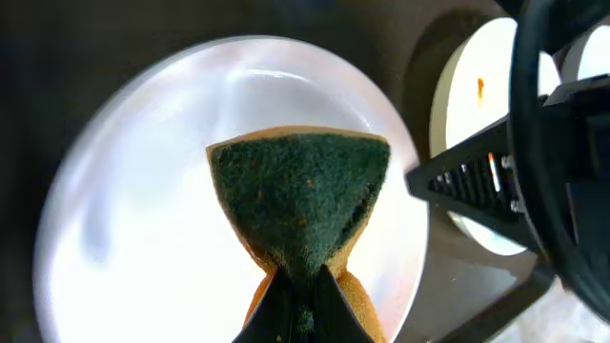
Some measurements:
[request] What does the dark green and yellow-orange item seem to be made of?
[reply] It seems to be made of sponge foam with a rough scouring layer.
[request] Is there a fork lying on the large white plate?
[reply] No, there isn't.
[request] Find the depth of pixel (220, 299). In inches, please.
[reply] 6.0 inches.
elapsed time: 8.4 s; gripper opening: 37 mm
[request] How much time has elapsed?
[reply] 8.4 s
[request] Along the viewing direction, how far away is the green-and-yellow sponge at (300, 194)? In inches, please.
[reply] 3.3 inches.
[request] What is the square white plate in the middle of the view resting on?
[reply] The plate is round rather than square, and it rests on a dark surface.
